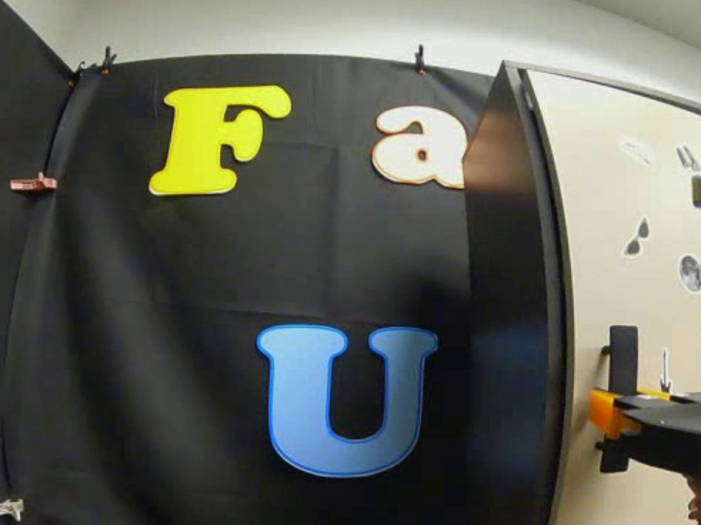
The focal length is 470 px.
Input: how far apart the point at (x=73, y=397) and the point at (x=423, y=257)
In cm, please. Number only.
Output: 74.0
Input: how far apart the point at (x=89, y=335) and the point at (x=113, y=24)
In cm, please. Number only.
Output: 102.9
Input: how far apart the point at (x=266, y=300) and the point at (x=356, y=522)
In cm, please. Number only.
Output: 50.7
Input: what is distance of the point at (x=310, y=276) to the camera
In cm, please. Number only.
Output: 85.2
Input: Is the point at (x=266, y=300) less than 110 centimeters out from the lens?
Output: Yep
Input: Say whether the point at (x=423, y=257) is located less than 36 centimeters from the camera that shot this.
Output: Nope
